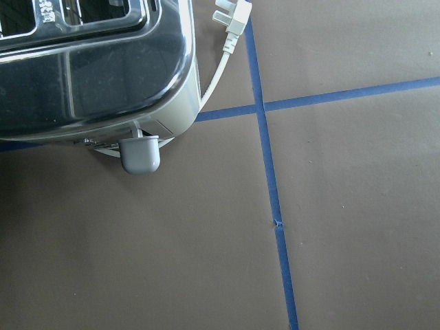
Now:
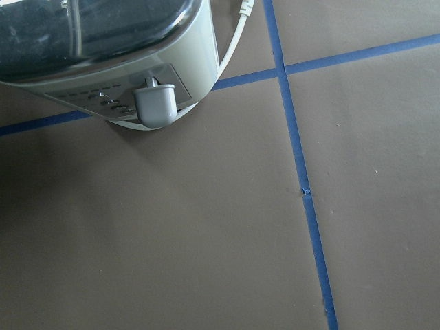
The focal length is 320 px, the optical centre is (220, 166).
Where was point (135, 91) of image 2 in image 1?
[121, 140]
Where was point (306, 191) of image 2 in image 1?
[278, 223]
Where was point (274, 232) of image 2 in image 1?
[247, 261]
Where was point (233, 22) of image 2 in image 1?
[216, 57]
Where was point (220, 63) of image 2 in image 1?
[202, 98]
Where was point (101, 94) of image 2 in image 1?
[86, 140]
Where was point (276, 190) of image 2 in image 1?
[250, 221]
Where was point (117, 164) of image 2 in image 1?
[95, 190]
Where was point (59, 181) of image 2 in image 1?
[35, 204]
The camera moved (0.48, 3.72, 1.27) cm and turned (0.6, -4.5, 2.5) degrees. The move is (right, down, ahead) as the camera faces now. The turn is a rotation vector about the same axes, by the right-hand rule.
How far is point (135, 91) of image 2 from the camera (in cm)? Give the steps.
Same point in image 1: (121, 140)
Lens distortion: small
With the camera's turn undone = (121, 140) rotated by (-0.6, 4.5, -2.5) degrees = (147, 148)
Shift in y = 148 - 91 = 57 px
Pixels from centre = 148 - 166 = -18 px
Depth = (focal length * move down - pixels from centre * move ahead) / shift = (320 * 3.72 - (-18) * 1.27) / 57 = (1190.4 - (-22.86)) / 57 = 1213.26 / 57 = 21.3 cm
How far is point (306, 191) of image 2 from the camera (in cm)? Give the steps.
Same point in image 1: (278, 223)
Lens distortion: small
With the camera's turn undone = (278, 223) rotated by (-0.6, 4.5, -2.5) degrees = (307, 224)
Shift in y = 224 - 191 = 33 px
Pixels from centre = 224 - 166 = 58 px
Depth = (focal length * move down - pixels from centre * move ahead) / shift = (320 * 3.72 - 58 * 1.27) / 33 = (1190.4 - 73.66) / 33 = 1116.74 / 33 = 33.8 cm
